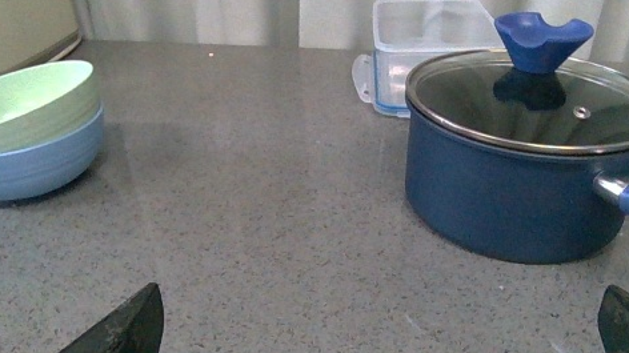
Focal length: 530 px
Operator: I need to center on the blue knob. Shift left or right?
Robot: right
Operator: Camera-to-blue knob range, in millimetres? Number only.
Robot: 327
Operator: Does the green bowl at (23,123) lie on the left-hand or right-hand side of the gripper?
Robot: left
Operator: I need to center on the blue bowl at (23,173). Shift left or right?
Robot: left
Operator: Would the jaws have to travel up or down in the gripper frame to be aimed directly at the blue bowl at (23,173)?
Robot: down
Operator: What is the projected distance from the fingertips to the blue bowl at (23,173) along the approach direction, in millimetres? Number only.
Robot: 250
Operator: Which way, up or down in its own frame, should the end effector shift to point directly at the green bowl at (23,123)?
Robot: down
